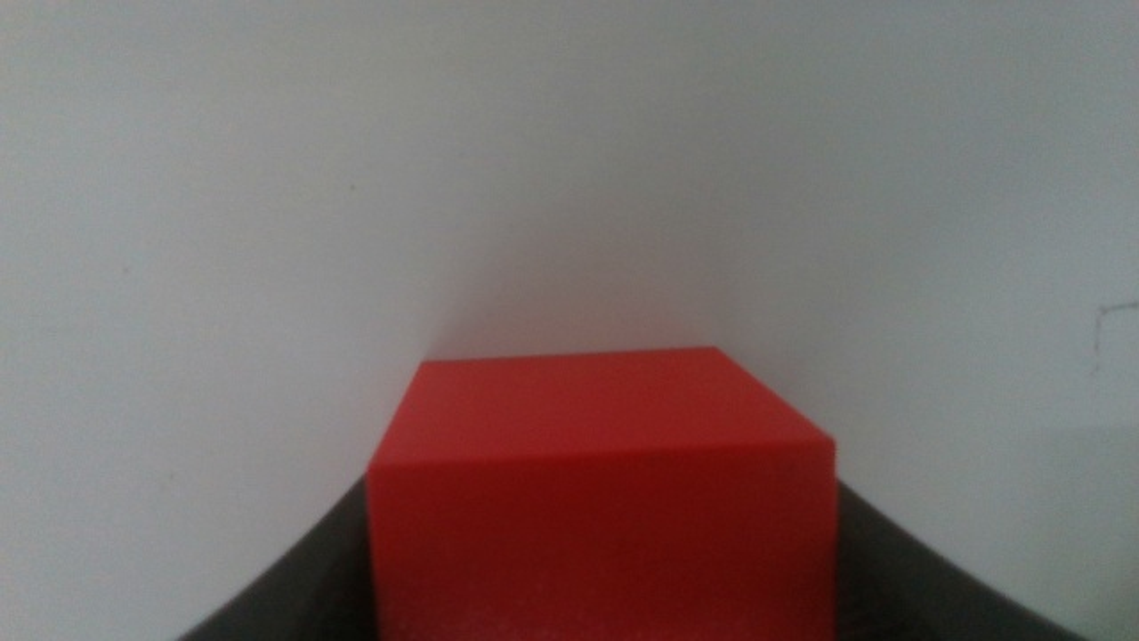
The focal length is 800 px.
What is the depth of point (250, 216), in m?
0.13
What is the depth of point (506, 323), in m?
0.14
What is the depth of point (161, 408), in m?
0.13
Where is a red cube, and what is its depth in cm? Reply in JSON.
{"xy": [602, 490], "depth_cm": 9.1}
